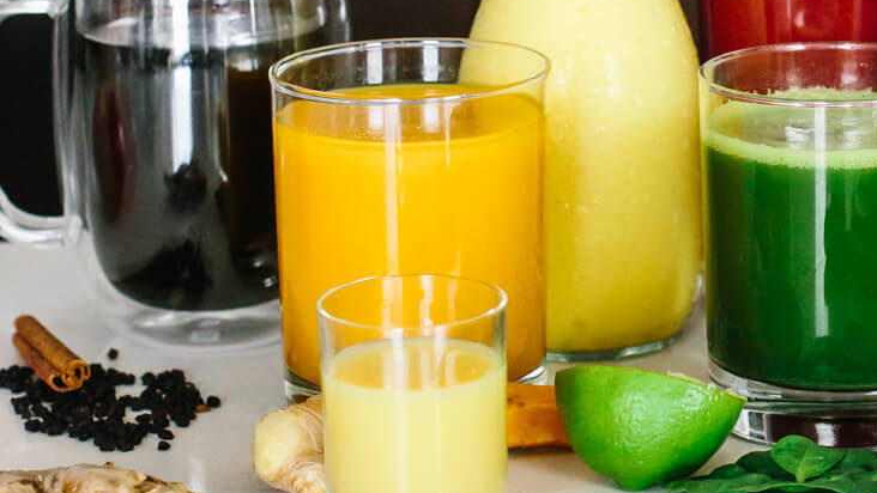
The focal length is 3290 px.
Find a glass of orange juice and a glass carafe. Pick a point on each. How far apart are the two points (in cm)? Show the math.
Glass of orange juice: at (407, 180), depth ≈ 90.8 cm
Glass carafe: at (600, 44), depth ≈ 97.8 cm
Difference in the image plane ≈ 6.2 cm
Depth difference = 97.8 − 90.8 = 7.0 cm
Total distance = √(difference in the image plane² + depth difference²) = √(6.2² + 7.0²) = 9.4 cm
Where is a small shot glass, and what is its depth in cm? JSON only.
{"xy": [415, 426], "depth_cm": 82.2}
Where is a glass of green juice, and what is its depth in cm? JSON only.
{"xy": [836, 238], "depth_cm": 89.9}
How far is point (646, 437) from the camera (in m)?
0.874
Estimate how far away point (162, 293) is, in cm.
99.4
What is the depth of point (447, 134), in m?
0.913
